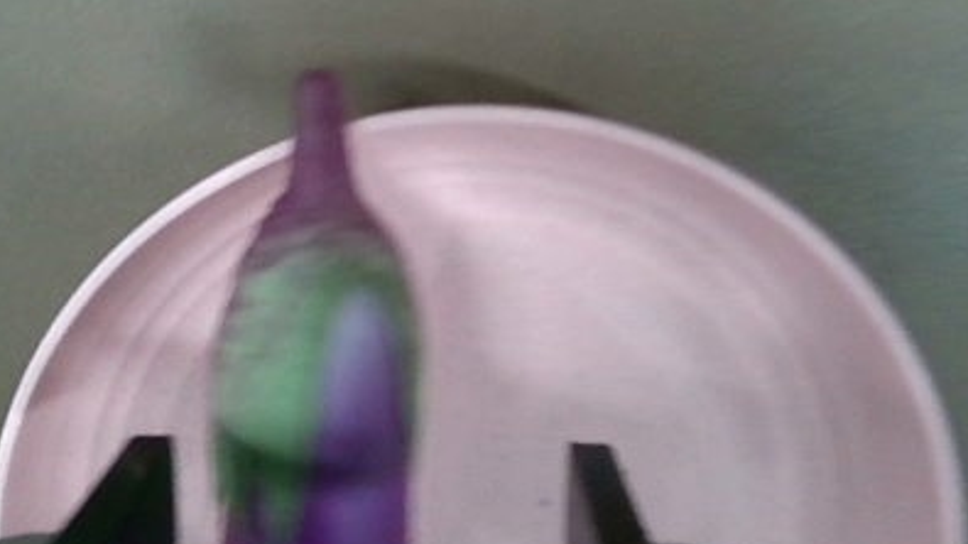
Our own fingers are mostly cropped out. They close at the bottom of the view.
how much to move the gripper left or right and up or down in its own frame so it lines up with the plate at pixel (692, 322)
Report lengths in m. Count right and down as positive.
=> 0.066, -0.024
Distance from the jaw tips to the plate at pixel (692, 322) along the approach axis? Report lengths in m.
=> 0.040
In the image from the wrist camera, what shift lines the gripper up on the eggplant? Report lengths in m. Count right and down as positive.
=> -0.006, -0.018
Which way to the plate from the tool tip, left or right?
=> right
